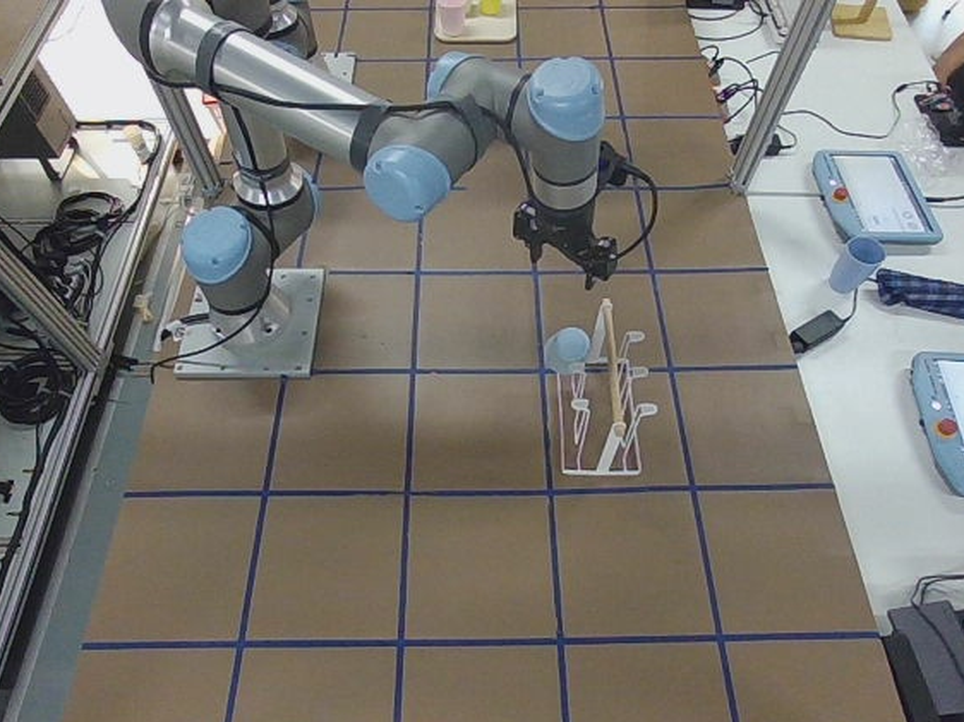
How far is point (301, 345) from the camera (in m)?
1.20
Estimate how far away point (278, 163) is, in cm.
100.7
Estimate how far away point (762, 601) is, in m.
0.97
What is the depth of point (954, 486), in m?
1.12
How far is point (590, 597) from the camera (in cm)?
97.6
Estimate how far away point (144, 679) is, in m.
0.92
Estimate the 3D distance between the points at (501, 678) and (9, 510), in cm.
155.8
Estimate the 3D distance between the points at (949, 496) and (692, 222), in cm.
71.2
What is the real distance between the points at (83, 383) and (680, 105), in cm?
187.1
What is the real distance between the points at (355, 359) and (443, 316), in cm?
19.2
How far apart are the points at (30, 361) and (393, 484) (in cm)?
154.1
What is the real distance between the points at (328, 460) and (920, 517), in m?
1.04
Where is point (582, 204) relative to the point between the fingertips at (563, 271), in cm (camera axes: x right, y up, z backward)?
-0.3, 4.1, 18.0
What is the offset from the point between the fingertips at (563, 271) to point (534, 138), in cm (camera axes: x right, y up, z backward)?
-6.6, 9.0, 25.1
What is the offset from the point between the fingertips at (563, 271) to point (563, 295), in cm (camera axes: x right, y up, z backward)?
4.9, 2.3, -34.7
